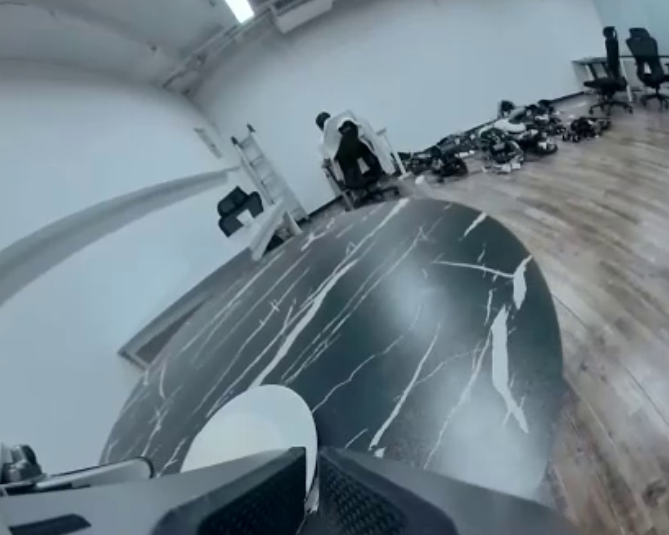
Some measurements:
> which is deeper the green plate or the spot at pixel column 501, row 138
not found
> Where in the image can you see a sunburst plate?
no sunburst plate visible
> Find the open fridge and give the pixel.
not in this picture
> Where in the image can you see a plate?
column 249, row 431
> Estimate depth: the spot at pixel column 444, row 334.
~17 centimeters
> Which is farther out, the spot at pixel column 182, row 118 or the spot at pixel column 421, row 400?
the spot at pixel column 182, row 118
